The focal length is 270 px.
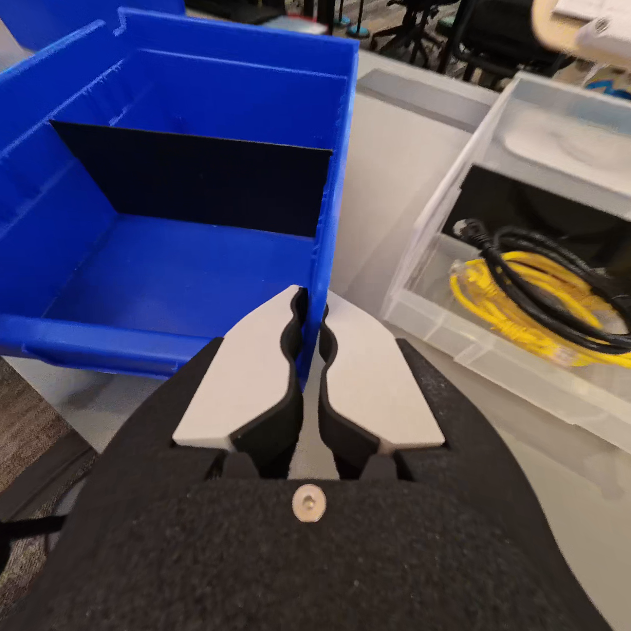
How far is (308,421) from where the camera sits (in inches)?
7.60

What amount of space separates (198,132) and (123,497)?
36.2 cm

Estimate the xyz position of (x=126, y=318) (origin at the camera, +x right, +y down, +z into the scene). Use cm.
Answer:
(-13.8, 0.2, 19.8)

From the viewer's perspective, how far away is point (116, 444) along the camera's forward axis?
0.061 metres

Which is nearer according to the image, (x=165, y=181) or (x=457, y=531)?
(x=457, y=531)

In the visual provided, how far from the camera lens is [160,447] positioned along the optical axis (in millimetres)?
61

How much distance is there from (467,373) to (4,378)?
1283 mm

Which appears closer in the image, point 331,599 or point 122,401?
point 331,599

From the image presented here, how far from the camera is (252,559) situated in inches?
1.68

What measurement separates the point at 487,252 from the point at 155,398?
217 mm

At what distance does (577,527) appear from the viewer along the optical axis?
172mm

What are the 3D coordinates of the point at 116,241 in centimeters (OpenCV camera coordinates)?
(-17.1, -6.3, 23.1)

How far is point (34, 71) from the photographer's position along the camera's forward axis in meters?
0.175

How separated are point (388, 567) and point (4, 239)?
10.07 inches

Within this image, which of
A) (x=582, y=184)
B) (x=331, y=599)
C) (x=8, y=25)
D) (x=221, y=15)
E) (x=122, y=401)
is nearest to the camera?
(x=331, y=599)

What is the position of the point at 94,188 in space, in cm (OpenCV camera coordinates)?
(-18.3, -10.4, 22.2)

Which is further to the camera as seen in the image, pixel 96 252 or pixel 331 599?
pixel 96 252

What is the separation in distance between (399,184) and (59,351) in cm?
36.1

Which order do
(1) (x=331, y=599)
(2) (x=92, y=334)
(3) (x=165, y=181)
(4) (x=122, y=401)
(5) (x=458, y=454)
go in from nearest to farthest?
(1) (x=331, y=599) → (5) (x=458, y=454) → (2) (x=92, y=334) → (4) (x=122, y=401) → (3) (x=165, y=181)

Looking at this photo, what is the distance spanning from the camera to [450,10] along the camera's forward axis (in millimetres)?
2860

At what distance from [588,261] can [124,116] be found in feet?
1.441

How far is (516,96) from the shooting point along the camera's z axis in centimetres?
40.2

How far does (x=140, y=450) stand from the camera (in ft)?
0.198
